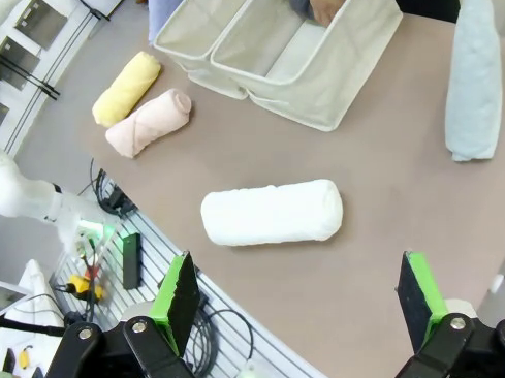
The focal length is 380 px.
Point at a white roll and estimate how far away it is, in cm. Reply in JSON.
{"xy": [304, 211], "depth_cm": 50.7}
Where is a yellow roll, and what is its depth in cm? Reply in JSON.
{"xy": [118, 100], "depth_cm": 88.7}
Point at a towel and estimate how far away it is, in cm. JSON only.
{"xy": [161, 116], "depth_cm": 77.4}
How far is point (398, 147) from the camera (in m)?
0.559
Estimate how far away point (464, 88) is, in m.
0.450
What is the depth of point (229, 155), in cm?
71.3
